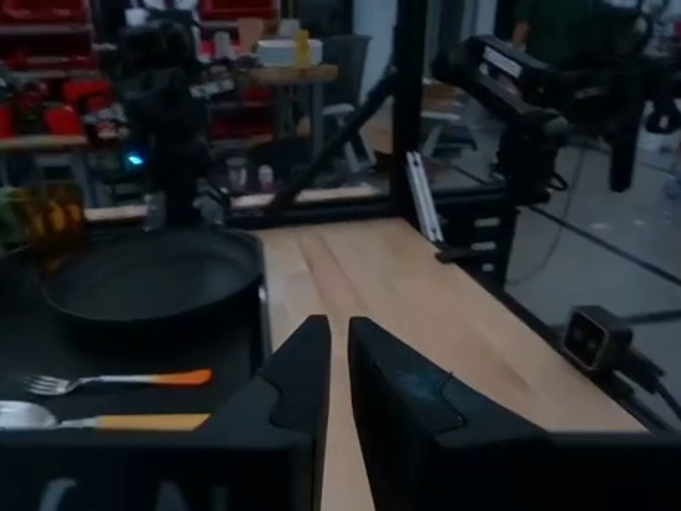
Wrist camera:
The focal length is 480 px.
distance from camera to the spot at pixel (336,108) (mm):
2404
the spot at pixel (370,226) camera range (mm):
792
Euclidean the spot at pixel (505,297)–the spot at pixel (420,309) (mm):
111
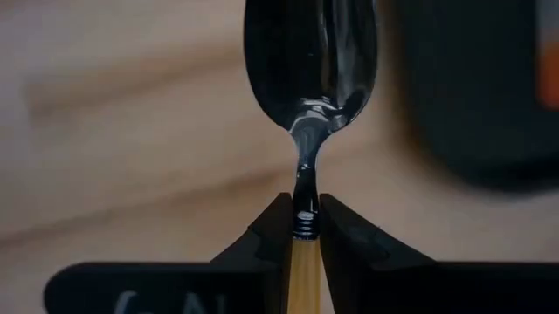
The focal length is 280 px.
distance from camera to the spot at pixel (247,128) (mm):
180
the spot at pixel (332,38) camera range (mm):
98
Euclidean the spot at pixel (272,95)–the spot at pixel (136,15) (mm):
128
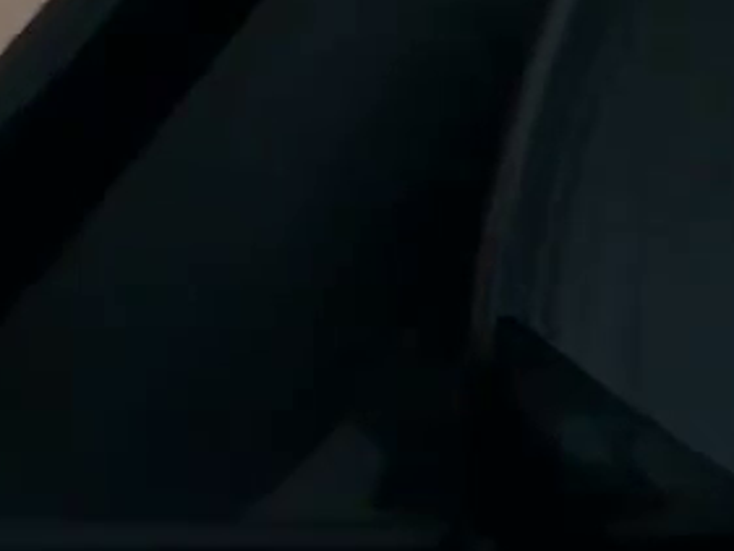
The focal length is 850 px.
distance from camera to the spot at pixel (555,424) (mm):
76
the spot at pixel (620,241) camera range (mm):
122
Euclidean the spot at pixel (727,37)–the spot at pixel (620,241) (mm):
36
